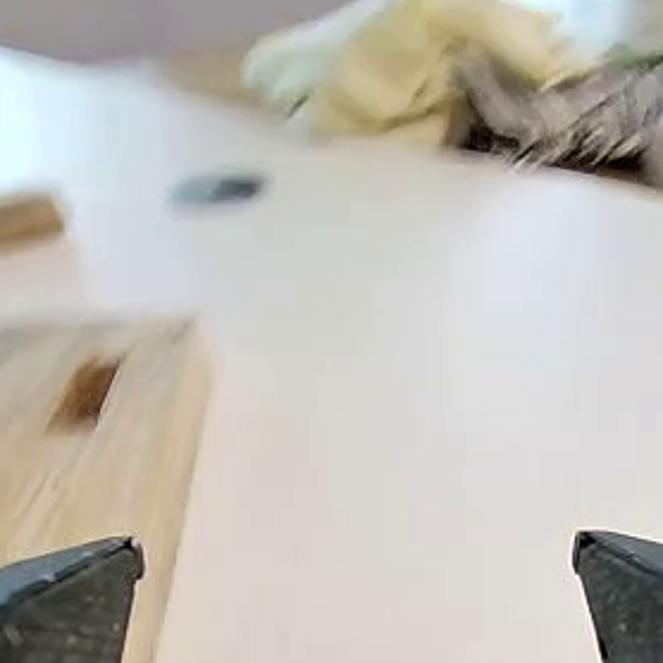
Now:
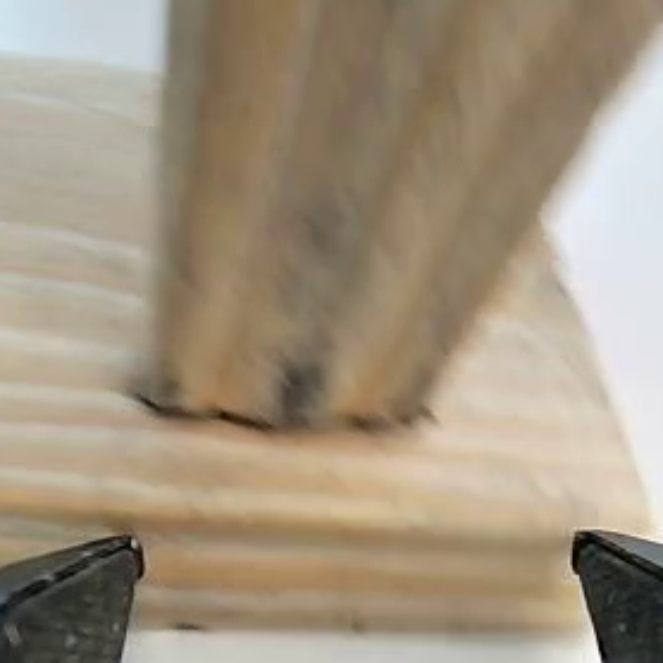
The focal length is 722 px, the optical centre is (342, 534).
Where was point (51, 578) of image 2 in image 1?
on the gripper
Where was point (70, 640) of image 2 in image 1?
on the gripper
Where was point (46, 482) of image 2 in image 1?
out of view
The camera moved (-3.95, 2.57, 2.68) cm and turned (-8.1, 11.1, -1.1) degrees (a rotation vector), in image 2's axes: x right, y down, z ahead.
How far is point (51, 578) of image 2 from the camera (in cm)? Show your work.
Same point in image 1: it moves with the camera, so can't triangulate
Depth ≈ 7.7 cm
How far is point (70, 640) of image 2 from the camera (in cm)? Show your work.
Same point in image 1: it moves with the camera, so can't triangulate
Depth ≈ 7.8 cm
